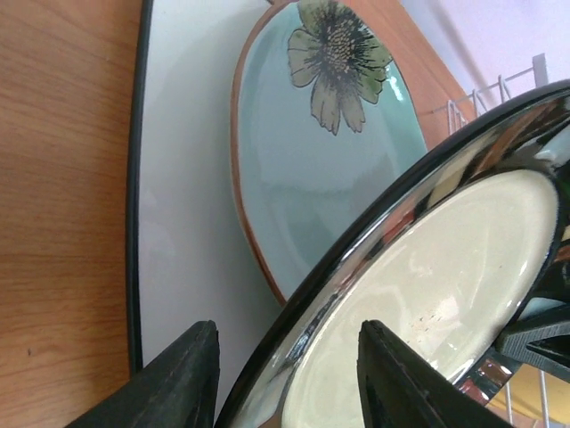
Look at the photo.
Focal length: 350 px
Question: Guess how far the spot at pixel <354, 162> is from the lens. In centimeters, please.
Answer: 22.1 centimeters

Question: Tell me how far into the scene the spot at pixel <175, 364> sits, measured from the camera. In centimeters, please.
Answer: 6.8 centimeters

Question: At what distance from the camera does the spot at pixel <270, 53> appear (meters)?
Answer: 0.162 meters

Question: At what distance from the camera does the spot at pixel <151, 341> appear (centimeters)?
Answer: 11.0 centimeters

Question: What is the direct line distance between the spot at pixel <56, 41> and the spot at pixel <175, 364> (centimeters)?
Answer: 11.7 centimeters

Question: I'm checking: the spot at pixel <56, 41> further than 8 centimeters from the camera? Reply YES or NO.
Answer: YES

